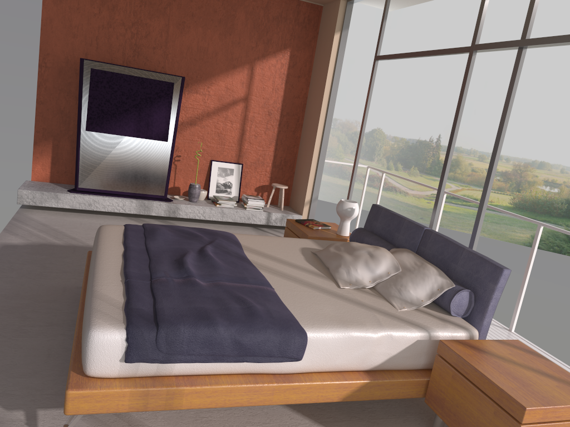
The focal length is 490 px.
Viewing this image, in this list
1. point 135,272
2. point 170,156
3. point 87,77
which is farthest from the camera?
point 170,156

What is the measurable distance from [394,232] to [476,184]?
19.4 m

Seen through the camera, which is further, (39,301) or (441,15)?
(441,15)

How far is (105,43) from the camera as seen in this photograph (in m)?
6.11

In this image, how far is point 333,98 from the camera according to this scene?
6593 millimetres

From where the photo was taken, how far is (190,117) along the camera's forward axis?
21.8 ft

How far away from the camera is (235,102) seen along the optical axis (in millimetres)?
6795

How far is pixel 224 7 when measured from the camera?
645cm

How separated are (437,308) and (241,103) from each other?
4508mm

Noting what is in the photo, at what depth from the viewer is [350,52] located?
23016mm

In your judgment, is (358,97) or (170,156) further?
(358,97)

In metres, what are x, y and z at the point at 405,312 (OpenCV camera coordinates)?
(0.74, 0.61, 3.03)

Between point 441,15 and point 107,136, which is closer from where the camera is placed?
point 107,136

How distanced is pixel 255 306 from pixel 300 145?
4838 millimetres

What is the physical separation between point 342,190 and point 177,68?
59.4ft

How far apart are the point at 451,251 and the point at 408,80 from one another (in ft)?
66.8

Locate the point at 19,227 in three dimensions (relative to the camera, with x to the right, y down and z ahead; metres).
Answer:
(-2.80, 0.15, 5.19)

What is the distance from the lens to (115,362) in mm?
2257

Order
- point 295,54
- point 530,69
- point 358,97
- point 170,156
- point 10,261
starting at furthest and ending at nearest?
point 358,97
point 530,69
point 295,54
point 170,156
point 10,261

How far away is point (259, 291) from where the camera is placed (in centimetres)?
291

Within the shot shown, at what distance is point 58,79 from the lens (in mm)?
6048

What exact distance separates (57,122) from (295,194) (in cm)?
329

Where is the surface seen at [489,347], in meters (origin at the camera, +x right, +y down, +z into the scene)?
(1.13, 0.74, 2.73)
